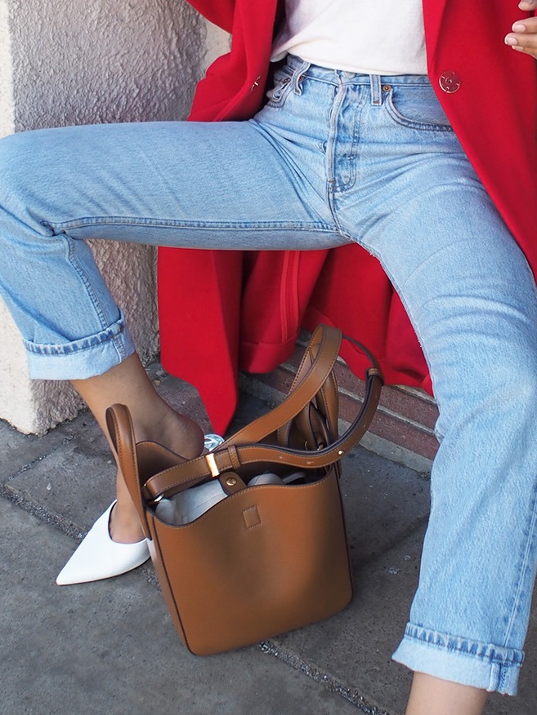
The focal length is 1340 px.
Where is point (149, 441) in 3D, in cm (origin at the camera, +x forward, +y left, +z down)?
(238, 21, 14)

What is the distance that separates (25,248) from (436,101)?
2.43 feet

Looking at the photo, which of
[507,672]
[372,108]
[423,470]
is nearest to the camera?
[507,672]

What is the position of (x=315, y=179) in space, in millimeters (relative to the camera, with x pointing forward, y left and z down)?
(2288, -82, -306)

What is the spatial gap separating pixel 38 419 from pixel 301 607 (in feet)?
2.91

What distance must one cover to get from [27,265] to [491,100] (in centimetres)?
84

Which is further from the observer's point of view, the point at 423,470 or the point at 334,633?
the point at 423,470

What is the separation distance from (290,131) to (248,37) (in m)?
0.19

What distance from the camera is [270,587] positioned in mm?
2335

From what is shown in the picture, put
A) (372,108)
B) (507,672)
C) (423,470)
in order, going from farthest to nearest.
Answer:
1. (423,470)
2. (372,108)
3. (507,672)

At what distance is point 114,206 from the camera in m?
2.29

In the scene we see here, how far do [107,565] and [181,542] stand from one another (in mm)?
418

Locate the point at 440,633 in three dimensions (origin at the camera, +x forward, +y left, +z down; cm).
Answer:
(180, -23, 36)

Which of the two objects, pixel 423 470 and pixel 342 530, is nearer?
pixel 342 530

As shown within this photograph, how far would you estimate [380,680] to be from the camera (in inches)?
92.3

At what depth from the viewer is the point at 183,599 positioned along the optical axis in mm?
2297

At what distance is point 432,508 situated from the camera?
1.90 metres

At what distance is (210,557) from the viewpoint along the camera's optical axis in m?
2.25

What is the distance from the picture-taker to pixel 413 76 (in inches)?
88.5

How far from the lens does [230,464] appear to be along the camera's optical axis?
2.23 meters

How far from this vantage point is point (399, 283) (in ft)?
6.95

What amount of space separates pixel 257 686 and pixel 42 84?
1.25m

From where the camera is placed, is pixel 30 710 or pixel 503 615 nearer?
pixel 503 615
